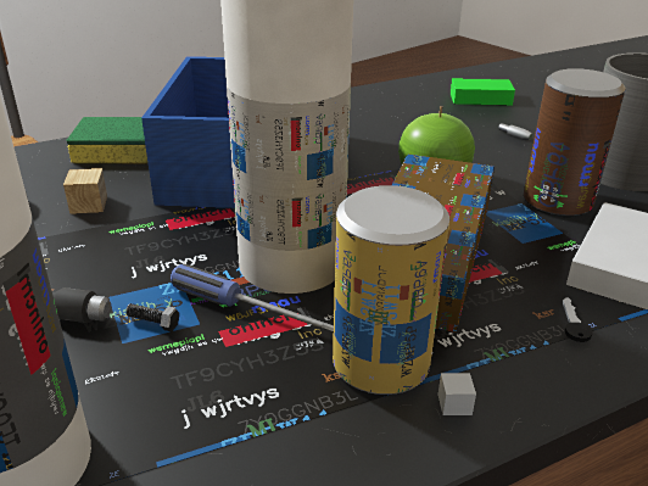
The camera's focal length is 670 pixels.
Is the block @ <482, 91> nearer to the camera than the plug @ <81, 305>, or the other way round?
The plug.
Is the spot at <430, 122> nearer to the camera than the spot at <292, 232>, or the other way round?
The spot at <292, 232>.
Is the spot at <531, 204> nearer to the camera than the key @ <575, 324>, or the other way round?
The key @ <575, 324>.
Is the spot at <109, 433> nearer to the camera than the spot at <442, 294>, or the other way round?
The spot at <109, 433>.
